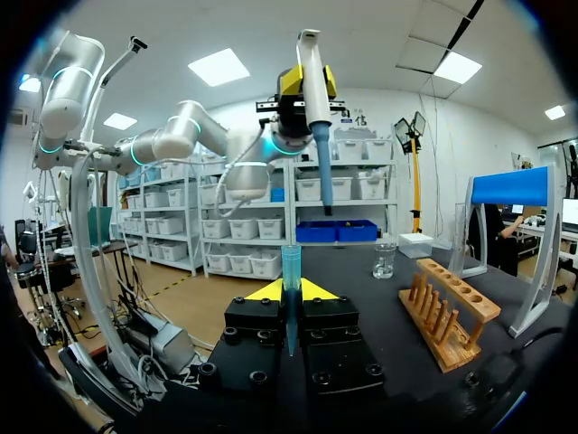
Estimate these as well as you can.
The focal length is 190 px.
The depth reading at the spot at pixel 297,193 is 2.1 metres.
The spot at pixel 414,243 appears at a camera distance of 0.6 metres.
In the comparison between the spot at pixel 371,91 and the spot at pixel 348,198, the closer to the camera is the spot at pixel 348,198.
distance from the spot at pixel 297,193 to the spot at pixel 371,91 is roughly 1.9 metres
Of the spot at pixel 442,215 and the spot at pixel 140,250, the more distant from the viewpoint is the spot at pixel 140,250.
